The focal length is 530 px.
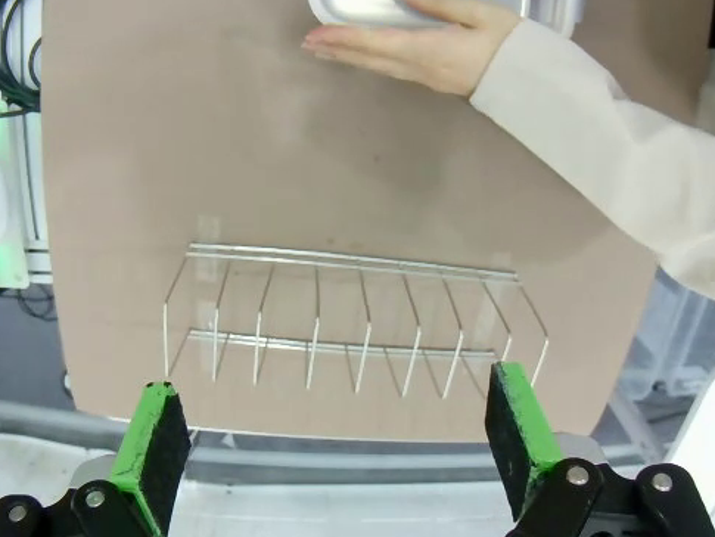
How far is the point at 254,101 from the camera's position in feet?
1.348

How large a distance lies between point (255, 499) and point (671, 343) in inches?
58.37

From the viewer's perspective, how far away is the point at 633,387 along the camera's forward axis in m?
1.653

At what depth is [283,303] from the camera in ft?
1.592

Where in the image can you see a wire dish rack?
[348,316]

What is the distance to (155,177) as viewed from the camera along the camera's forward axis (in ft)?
1.410

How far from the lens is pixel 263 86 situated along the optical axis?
406 mm

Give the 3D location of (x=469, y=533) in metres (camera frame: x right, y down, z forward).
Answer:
(0.373, 0.874, 1.600)

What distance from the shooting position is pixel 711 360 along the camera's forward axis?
1.626m

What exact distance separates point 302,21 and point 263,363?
0.314m

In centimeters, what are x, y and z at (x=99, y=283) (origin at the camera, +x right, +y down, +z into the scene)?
(-24.2, 1.5, 46.5)

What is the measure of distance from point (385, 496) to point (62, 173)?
5.314ft

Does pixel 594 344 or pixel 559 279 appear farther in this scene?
pixel 594 344

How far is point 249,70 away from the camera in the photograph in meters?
0.401

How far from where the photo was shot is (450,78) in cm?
33.6

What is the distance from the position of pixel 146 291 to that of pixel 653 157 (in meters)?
0.429

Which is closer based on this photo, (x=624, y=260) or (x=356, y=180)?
(x=356, y=180)

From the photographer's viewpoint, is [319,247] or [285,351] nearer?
[319,247]
